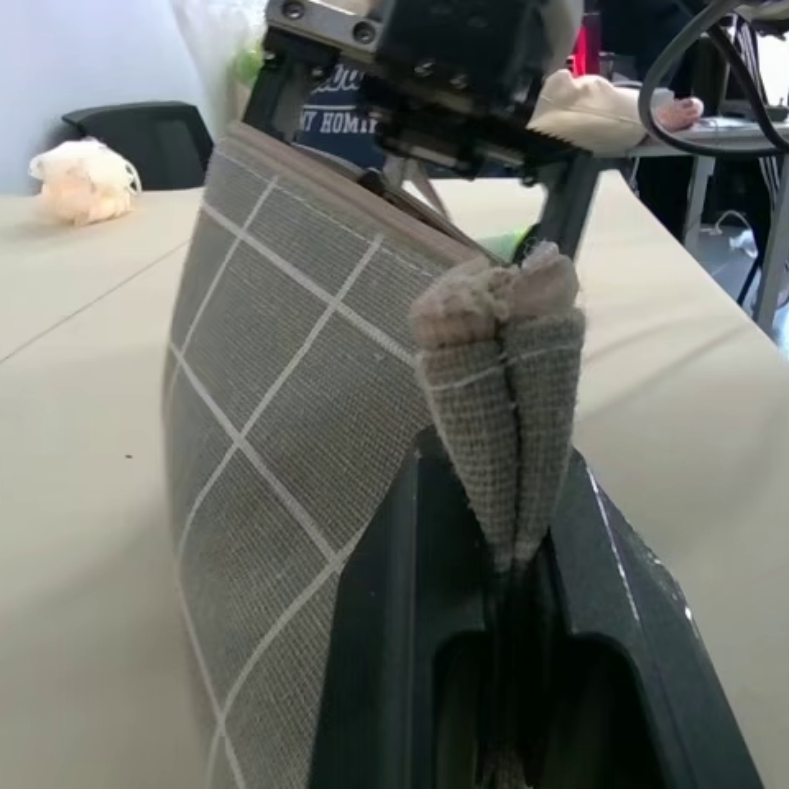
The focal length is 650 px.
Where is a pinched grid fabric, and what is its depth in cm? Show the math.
Pixel: (295, 406)
Endpoints: (205, 735), (349, 181)
Span in pixels = √((349 − 205)² + (735 − 181)²) = 572 px
True span ≈ 11.4 cm
Depth = focal length × true span ÷ span in pixels = 650 × 11.4 ÷ 572 = 13.0 cm
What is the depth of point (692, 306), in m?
0.366
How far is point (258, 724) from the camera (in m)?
0.110
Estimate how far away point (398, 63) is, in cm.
16.6
